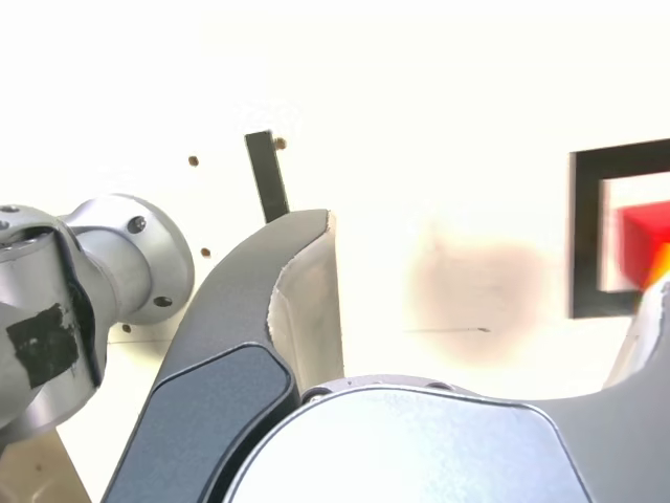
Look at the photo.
Estimate how far the point at x=177, y=314 lies from the point at x=443, y=128 in the physical scene.
approximately 242 millimeters
Distance of the point at x=209, y=416 from the lens?
approximately 63 millimeters
Distance to the point at x=177, y=314 exceeds distance to the point at x=444, y=108 by how much?
approximately 94 millimeters
